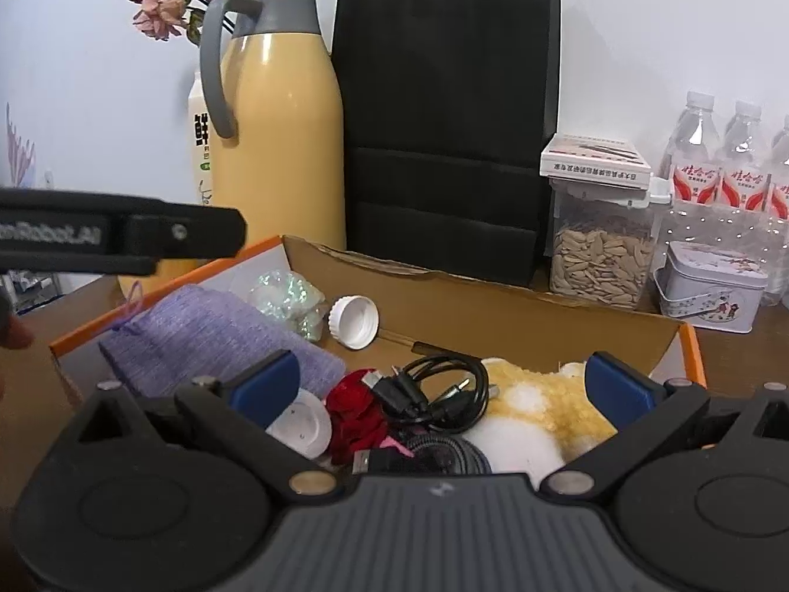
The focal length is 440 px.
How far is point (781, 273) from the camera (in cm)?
40.6
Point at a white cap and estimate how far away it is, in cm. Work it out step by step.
Position in the image: (355, 313)
Edges: (353, 295), (353, 350)
Size in the image = 350 − 295 = 55 px
True size ≈ 4.3 cm
Distance = focal length × true size / size in the image = 440 × 4.3 / 55 = 34.4 cm
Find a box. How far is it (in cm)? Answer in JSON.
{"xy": [502, 291], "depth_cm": 29.4}
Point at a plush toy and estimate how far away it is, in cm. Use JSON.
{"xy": [538, 415], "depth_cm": 19.6}
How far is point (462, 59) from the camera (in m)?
0.41
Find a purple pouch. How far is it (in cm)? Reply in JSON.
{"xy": [207, 332], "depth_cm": 20.0}
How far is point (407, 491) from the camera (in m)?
0.05
